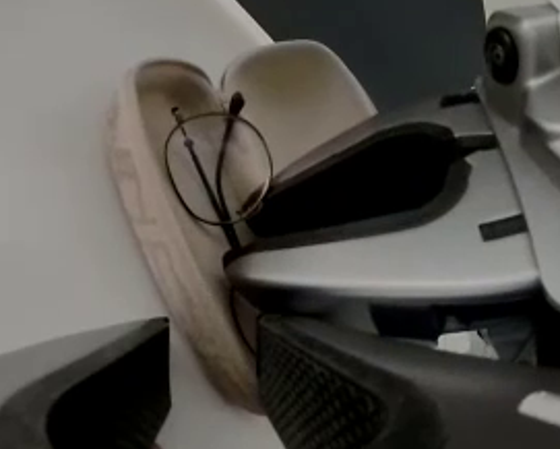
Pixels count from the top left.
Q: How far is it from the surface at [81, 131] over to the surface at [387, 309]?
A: My estimate is 12.2 cm.
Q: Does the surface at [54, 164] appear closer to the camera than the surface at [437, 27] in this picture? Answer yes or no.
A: Yes.
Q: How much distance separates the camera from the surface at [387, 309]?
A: It's 9.6 cm away.
